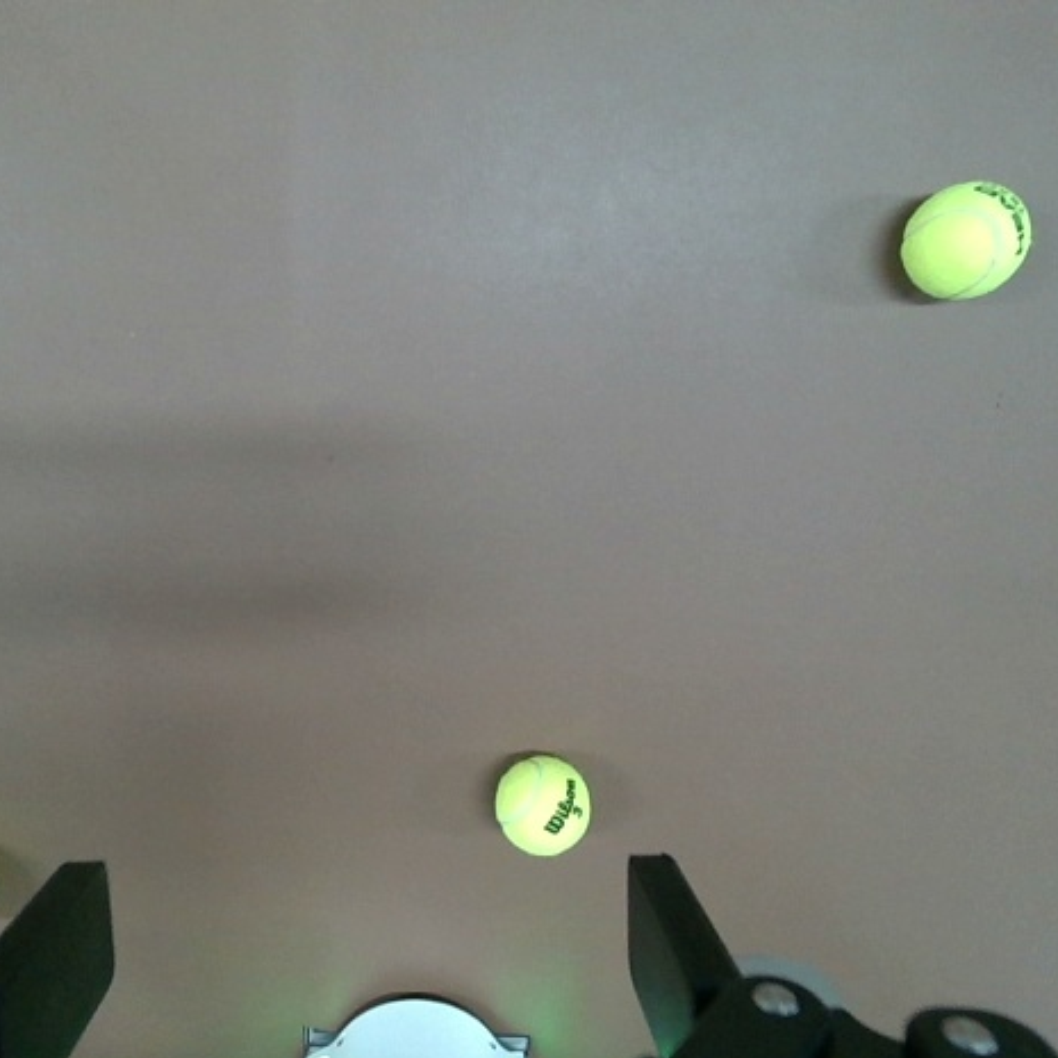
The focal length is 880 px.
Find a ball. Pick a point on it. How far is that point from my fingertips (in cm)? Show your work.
Where the fingertips would meet: pixel (370, 870), depth: about 16.4 cm
Ball: pixel (965, 240), depth: about 50.3 cm
Ahead = object depth - fingertip depth = 50.3 - 16.4 = 33.9 cm
Right of the fingertips: about 32.1 cm
Down from the fingertips: about -23.8 cm
Total distance = sqrt(ahead^2 + right^2 + down^2) = sqrt(33.9^2 + 32.1^2 + (-23.8)^2) = 52.4 cm
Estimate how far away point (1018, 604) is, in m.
0.619
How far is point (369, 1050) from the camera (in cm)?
68.9
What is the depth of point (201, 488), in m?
0.610
